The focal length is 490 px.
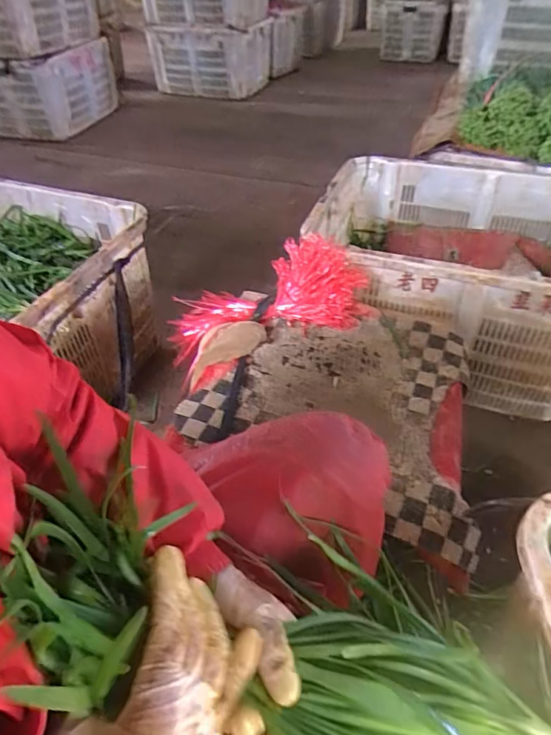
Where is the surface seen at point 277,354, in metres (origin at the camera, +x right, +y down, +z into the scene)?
(0.003, -0.022, 0.810)

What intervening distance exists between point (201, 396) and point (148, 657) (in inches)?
20.16

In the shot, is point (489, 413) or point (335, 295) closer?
point (335, 295)

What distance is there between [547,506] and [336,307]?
0.464 meters

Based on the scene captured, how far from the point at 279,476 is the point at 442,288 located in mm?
584

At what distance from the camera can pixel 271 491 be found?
1.443 ft

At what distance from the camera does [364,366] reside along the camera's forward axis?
794 mm

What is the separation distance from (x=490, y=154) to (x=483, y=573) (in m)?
0.938

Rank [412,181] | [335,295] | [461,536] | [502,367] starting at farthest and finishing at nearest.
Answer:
[412,181]
[502,367]
[335,295]
[461,536]

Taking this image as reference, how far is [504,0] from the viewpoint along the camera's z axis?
4.365 feet

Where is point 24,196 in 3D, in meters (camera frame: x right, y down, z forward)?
(-0.588, -0.400, 1.144)

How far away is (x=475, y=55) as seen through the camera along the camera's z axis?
138.2cm

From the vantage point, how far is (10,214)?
1.164 metres

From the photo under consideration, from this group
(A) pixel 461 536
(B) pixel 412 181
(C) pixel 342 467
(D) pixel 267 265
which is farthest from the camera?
(D) pixel 267 265

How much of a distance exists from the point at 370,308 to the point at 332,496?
1.628 feet

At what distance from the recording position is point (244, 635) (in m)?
0.316

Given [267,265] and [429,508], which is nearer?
[429,508]

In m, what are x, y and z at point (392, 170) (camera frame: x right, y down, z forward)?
(0.291, -0.488, 1.211)

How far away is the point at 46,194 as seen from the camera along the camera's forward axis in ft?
3.701

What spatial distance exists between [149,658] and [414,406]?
0.554 metres

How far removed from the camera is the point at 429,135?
1309mm

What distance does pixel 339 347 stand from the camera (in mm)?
816

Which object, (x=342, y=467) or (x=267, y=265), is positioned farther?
(x=267, y=265)
